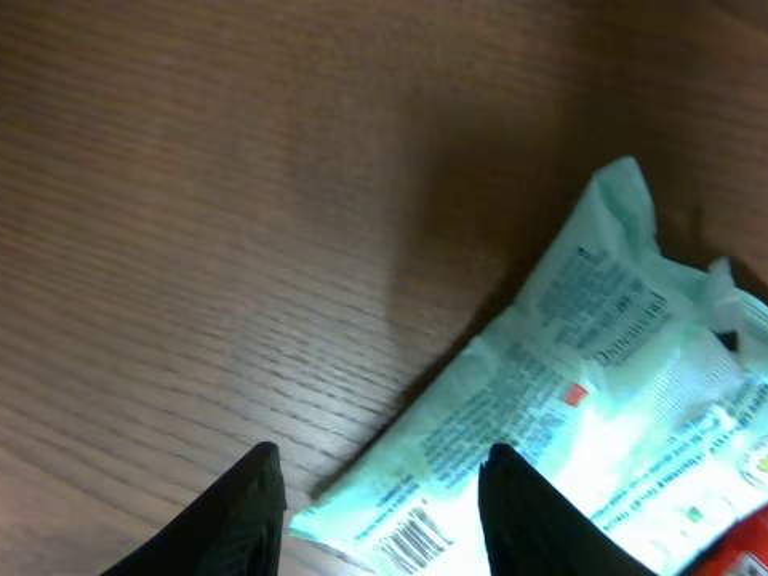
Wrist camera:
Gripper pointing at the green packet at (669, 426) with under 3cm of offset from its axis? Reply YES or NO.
NO.
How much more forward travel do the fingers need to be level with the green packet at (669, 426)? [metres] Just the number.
0.018
